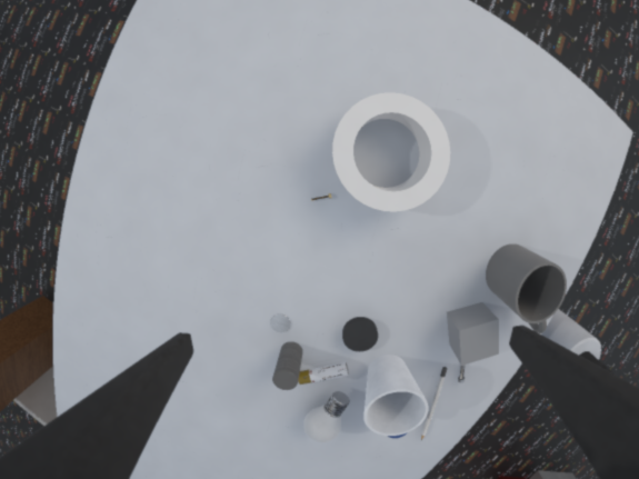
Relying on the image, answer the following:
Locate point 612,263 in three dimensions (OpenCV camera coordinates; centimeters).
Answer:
(123.9, 9.8, 102.1)

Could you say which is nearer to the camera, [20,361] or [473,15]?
[473,15]

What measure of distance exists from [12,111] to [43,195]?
1.541 feet

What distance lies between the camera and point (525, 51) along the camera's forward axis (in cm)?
30.8

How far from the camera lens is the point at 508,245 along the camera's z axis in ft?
1.187

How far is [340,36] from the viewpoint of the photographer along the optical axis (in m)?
0.320

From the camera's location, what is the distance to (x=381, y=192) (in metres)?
0.311

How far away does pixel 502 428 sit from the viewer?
1.224 meters

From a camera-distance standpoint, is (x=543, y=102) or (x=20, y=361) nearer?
(x=543, y=102)

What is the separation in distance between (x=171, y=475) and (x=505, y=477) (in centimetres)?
175.6

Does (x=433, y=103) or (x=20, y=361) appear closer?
(x=433, y=103)

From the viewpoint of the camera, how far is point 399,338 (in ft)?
1.308

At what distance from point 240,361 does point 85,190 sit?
0.318 metres

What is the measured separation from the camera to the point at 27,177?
1052mm

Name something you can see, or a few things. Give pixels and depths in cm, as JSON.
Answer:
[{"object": "cylinder", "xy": [288, 366], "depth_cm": 35.2}, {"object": "cap", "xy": [360, 333], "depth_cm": 38.6}, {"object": "mug", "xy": [535, 290], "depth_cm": 34.7}, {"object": "battery", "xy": [323, 373], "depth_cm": 39.6}, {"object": "block", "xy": [472, 332], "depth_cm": 33.9}, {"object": "cup", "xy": [392, 406], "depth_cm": 37.5}]

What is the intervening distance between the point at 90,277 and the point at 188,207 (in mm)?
202

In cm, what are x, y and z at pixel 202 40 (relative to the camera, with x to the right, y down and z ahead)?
(-13.6, -23.3, 32.6)

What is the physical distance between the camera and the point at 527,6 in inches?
32.44
